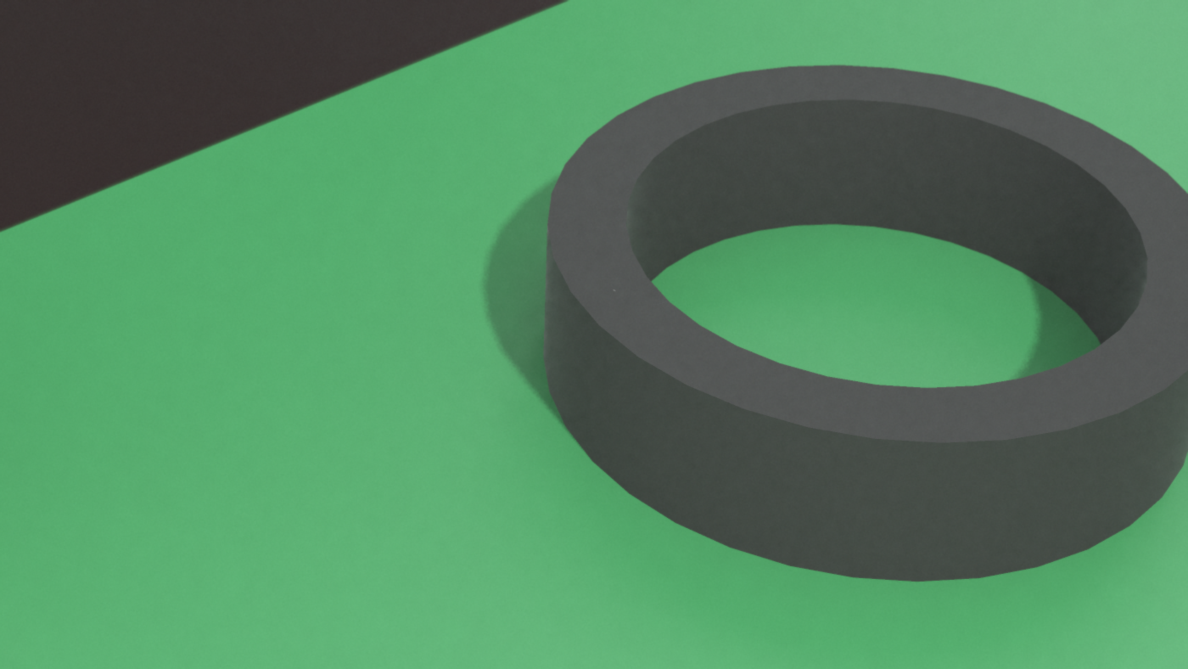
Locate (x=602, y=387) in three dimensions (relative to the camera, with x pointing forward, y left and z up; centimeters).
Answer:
(28.9, -0.1, -0.7)

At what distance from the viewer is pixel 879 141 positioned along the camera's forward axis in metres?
0.341

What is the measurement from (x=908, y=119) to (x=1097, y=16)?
9.7cm

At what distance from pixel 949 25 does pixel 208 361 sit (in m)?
0.173

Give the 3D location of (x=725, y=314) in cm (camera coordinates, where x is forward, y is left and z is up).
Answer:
(32.9, -2.1, 0.3)

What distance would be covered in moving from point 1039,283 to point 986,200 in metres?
0.016

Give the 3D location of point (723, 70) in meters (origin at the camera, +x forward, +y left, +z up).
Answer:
(0.392, -0.024, 0.050)

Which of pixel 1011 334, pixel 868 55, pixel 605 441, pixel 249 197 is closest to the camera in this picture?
pixel 605 441

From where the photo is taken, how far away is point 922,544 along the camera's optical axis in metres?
0.277

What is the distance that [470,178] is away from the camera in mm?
358

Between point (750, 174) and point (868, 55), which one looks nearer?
point (750, 174)

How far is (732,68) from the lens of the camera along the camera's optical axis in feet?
1.291

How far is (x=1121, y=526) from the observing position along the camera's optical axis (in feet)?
0.951

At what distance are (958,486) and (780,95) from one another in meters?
0.090

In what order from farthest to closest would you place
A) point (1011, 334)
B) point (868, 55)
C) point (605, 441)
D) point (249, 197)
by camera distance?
point (868, 55) > point (249, 197) > point (1011, 334) > point (605, 441)

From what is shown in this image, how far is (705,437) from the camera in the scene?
27.7cm

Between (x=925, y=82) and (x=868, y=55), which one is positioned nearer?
(x=925, y=82)

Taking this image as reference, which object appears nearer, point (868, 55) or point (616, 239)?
point (616, 239)

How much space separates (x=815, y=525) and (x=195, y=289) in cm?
11.1

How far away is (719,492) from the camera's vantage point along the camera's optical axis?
28.0 cm

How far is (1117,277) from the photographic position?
31.8 centimetres

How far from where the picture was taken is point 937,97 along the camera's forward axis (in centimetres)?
33.9

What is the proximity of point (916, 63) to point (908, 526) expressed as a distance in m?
0.146
